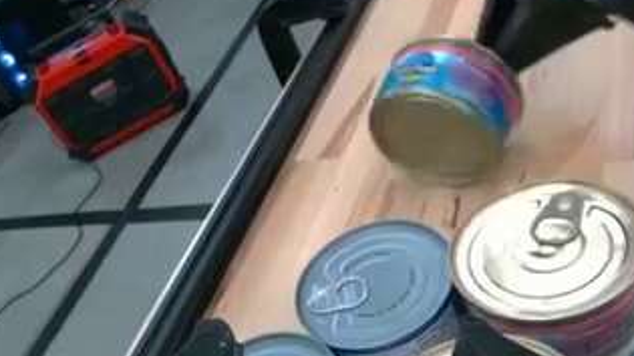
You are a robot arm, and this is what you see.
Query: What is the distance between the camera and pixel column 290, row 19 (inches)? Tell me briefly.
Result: The camera is 25.4 in from pixel column 290, row 19.
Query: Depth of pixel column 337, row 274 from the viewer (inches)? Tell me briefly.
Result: About 13.9 in from the camera.
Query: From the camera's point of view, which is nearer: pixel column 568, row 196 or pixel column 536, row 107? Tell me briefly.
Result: I'd say pixel column 568, row 196.
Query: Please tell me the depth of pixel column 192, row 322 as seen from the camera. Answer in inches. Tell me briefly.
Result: Depth: 16.0 in.
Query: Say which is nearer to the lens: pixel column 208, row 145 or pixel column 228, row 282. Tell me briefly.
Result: The closer one is pixel column 228, row 282.
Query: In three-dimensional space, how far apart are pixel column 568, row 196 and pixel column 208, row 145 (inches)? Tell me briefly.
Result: Somewhere around 82.1 in.
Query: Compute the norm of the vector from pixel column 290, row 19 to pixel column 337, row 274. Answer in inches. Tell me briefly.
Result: 14.1 in
